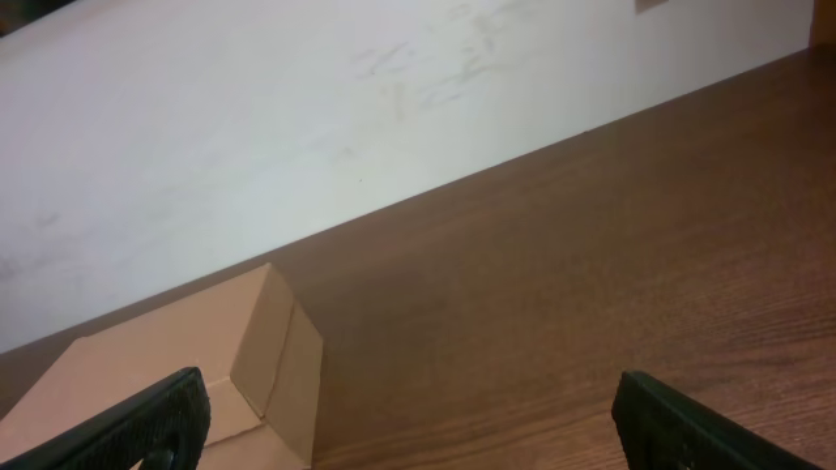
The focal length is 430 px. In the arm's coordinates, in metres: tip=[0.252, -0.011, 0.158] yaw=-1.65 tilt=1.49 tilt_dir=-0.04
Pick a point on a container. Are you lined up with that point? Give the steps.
Container: pixel (170, 342)
Where the gripper would land if it went straight down: below the picture
Gap right in the picture: about -0.221 m
Gap up in the picture: about 0.162 m
Picture right, in the arm's axes = (cos(yaw), sin(yaw)) = (cos(-1.65), sin(-1.65)) = (-0.079, -0.997)
Picture up, in the arm's axes = (-sin(yaw), cos(yaw)) = (0.997, -0.079)
Move = gap right * picture right + gap up * picture up = -0.221 * (-0.079, -0.997) + 0.162 * (0.997, -0.079) = (0.179, 0.208) m
New position = tip + move = (0.252, -0.011) + (0.179, 0.208) = (0.431, 0.197) m
Distance to move = sqrt(0.179^2 + 0.208^2) = 0.274 m
Lined up (within 0.02 m)? 0.274 >= 0.02, so no
